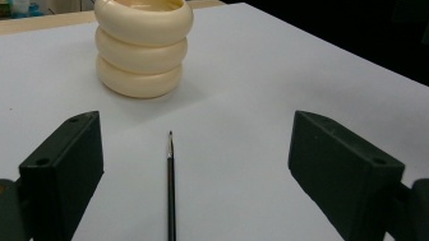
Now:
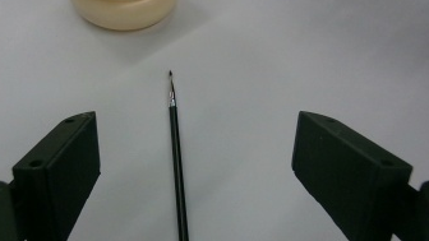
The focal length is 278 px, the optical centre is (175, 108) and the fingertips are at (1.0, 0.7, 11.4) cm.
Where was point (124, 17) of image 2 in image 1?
[138, 86]
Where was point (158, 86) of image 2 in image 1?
[160, 142]
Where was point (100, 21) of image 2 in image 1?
[118, 87]
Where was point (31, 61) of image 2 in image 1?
[55, 111]
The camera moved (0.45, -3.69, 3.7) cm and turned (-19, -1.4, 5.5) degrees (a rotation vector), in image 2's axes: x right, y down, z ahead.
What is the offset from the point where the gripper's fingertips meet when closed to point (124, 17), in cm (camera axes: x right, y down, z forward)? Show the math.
Same point in image 1: (138, 86)
Lens distortion: small
Corrected for the turn = (138, 86) rotated by (19, 1.4, -5.5) degrees = (135, -9)
Shift in y = -9 - 17 = -26 px
Pixels from centre = -9 - 108 = -117 px
Depth = (focal length * move down - pixels from centre * move ahead) / shift = (278 * (-3.69) - (-117) * 3.7) / (-26) = (-1025.82 - (-432.9)) / (-26) = -592.92 / (-26) = 22.8 cm
Right of the camera = (x - centre x) * depth / focal length = (124 - 175) * 22.8 / 278 = -4.2 cm
Down from the camera = (y - centre y) * depth / focal length = (17 - 108) * 22.8 / 278 = -7.5 cm
Offset = (right, down, depth) - fingertips = (-4.2, -7.5, 22.8) - (1.0, 0.7, 11.4) = (-5.2, -8.2, 11.4) cm
Is that point where the fingertips would close? no
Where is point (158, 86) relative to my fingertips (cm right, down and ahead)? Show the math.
Same point in image 1: (160, 142)
Lens distortion: small
Corrected for the turn = (160, 142) rotated by (19, 1.4, -5.5) degrees = (166, 50)
Shift in y = 50 - 86 = -36 px
Pixels from centre = 50 - 108 = -58 px
Depth = (focal length * move down - pixels from centre * move ahead) / shift = (278 * (-3.69) - (-58) * 3.7) / (-36) = (-1025.82 - (-214.6)) / (-36) = -811.22 / (-36) = 22.5 cm
Right of the camera = (x - centre x) * depth / focal length = (158 - 175) * 22.5 / 278 = -1.4 cm
Down from the camera = (y - centre y) * depth / focal length = (86 - 108) * 22.5 / 278 = -1.8 cm
Offset = (right, down, depth) - fingertips = (-1.4, -1.8, 22.5) - (1.0, 0.7, 11.4) = (-2.4, -2.5, 11.1) cm
Is that point where the fingertips would close? no
